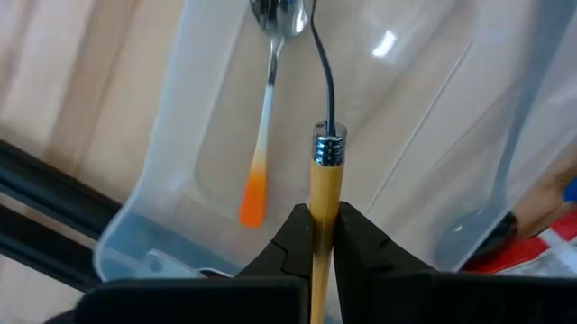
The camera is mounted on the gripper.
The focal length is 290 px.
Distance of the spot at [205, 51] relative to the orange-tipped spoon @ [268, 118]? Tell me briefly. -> About 2.1in apart.
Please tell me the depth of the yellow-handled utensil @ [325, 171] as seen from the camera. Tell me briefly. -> The yellow-handled utensil @ [325, 171] sits about 3.3in away.
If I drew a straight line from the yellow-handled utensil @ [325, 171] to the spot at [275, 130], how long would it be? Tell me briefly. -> It comes to 4.1in.
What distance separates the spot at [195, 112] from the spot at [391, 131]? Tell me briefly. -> It's about 4.8in.
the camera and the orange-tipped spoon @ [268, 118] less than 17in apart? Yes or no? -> Yes.
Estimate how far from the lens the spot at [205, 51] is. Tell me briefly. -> Estimated at 6.6in.
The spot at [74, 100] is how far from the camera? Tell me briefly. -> Around 7.2in.
